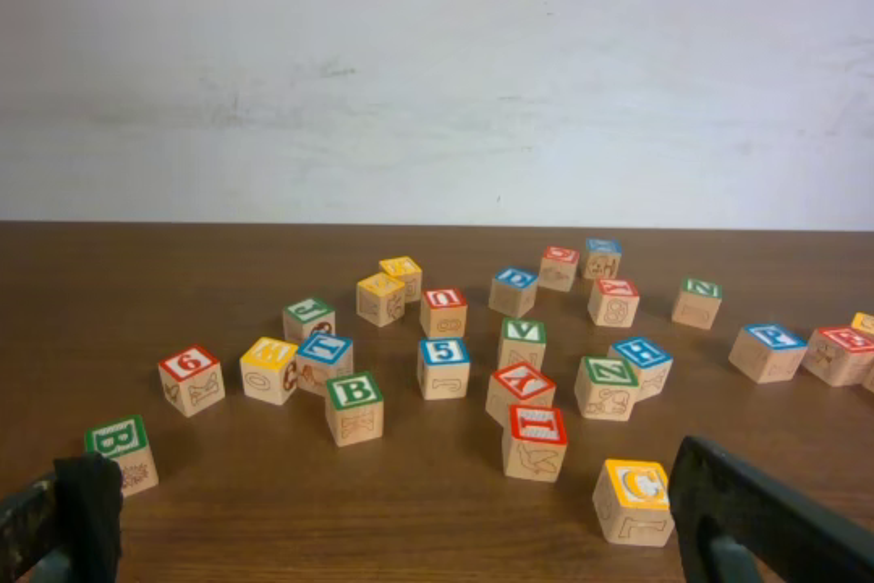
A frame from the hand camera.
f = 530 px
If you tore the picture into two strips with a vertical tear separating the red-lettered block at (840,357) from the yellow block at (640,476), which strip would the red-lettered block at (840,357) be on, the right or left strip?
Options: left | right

right

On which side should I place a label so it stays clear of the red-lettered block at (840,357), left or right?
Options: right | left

left

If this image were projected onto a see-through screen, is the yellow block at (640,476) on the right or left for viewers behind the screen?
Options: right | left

left

